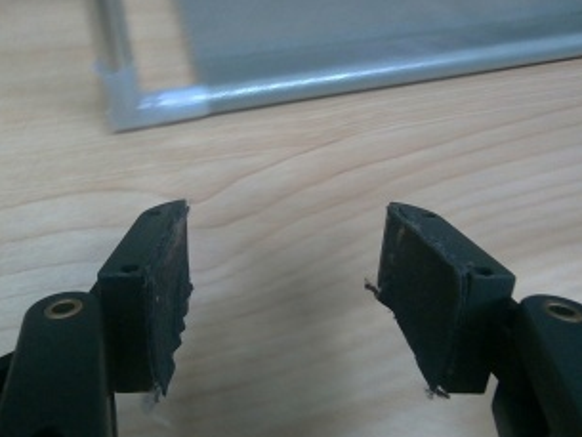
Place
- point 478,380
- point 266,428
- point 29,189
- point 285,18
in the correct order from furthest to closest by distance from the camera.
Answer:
point 285,18
point 29,189
point 266,428
point 478,380

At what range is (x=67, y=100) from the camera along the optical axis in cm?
15.1

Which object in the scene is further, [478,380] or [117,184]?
[117,184]

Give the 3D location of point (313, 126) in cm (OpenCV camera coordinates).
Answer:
(0.8, -3.5, 16.1)

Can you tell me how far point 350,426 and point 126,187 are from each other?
0.100 metres

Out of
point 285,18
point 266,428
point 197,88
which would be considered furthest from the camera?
point 285,18

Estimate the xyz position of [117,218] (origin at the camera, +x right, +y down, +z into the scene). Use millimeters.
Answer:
(-57, 0, 130)

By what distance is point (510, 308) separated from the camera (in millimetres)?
76

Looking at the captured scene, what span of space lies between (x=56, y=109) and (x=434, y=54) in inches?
6.11

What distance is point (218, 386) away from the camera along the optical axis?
0.110m

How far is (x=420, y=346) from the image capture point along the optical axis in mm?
87

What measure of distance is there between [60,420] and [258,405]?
0.072 meters

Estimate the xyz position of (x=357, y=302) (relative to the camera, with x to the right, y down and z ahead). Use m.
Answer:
(0.020, 0.026, 0.129)

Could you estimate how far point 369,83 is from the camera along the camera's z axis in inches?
6.74

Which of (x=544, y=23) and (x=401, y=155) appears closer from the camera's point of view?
(x=401, y=155)

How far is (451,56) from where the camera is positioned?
0.598 ft

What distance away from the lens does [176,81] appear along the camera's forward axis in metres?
0.161

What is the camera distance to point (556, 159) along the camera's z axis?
0.559ft

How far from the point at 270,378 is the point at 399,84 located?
0.130 m

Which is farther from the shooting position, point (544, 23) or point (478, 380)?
point (544, 23)

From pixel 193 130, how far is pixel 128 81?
3.2cm

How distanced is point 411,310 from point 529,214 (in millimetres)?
89

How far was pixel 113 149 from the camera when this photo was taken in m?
0.143
